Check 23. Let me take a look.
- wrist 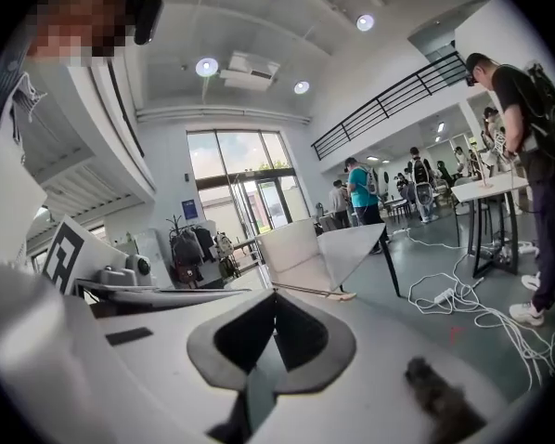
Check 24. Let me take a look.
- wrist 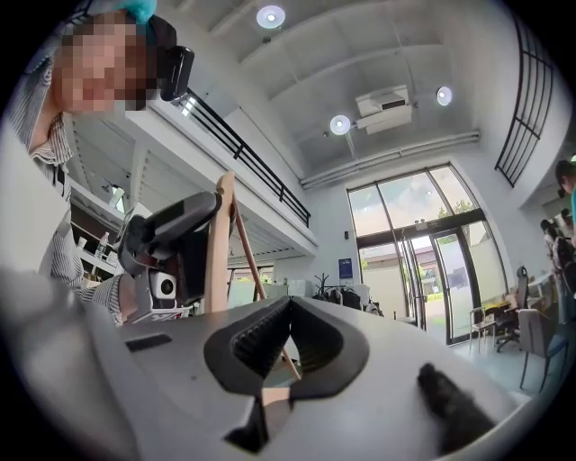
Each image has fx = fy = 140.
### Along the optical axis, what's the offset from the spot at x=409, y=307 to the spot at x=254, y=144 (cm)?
Along the viewing axis, the spot at x=254, y=144 lies beyond the spot at x=409, y=307 by 88 cm.

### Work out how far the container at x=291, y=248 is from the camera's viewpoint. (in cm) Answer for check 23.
The camera is separated from the container at x=291, y=248 by 79 cm.

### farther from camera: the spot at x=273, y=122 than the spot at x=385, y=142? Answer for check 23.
yep

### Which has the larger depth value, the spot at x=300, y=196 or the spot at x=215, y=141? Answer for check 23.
Of the spot at x=300, y=196 and the spot at x=215, y=141, the more remote from the camera is the spot at x=300, y=196.

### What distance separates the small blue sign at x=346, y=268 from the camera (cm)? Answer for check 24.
The z-distance from the camera to the small blue sign at x=346, y=268 is 283 cm.

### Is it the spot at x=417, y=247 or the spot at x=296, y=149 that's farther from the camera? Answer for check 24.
Of the spot at x=417, y=247 and the spot at x=296, y=149, the one with the larger depth is the spot at x=296, y=149.

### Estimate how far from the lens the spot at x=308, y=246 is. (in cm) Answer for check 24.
The distance between the lens and the spot at x=308, y=246 is 317 cm.

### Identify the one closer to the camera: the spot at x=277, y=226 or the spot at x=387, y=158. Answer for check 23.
From the camera's viewpoint, the closer of the spot at x=277, y=226 and the spot at x=387, y=158 is the spot at x=277, y=226.

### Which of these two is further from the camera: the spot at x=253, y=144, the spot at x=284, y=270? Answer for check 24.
As for the spot at x=253, y=144 and the spot at x=284, y=270, the farther away is the spot at x=284, y=270.

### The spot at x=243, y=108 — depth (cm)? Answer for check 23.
Seen from the camera, the spot at x=243, y=108 lies at a depth of 363 cm.

